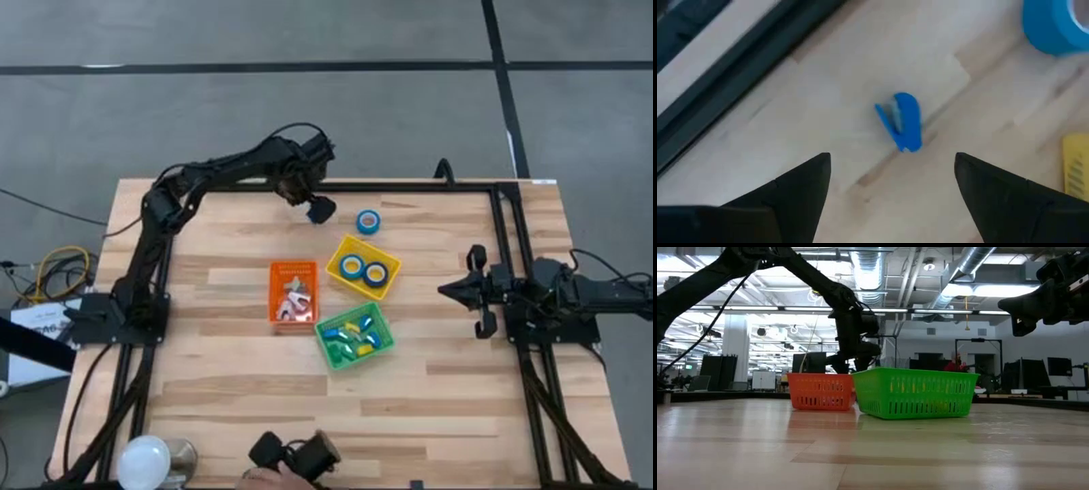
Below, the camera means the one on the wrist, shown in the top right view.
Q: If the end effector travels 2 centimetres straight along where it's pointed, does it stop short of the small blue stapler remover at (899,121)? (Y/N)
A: Y.
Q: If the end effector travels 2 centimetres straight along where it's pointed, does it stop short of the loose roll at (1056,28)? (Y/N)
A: Y.
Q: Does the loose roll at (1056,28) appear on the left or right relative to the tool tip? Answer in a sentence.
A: Relative to the end effector, the loose roll at (1056,28) falls on the right.
